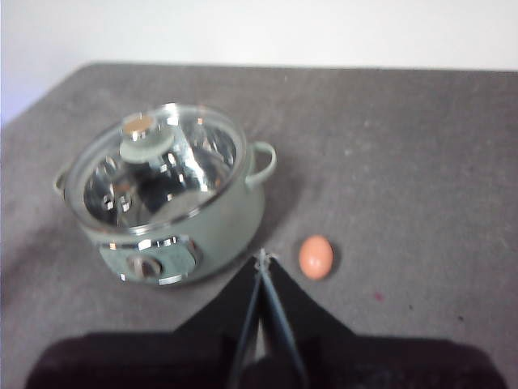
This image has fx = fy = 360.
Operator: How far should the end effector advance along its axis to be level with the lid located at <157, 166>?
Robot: 409 millimeters along the approach axis.
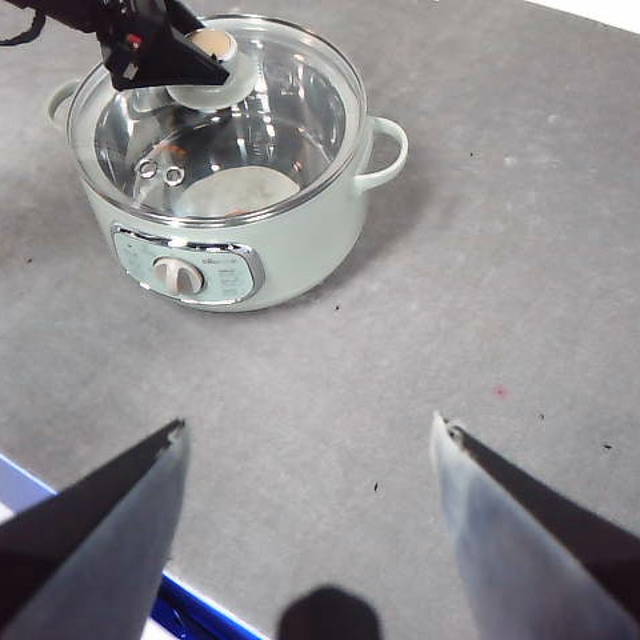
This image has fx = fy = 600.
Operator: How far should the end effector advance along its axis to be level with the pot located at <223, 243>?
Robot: 313 millimeters along the approach axis.
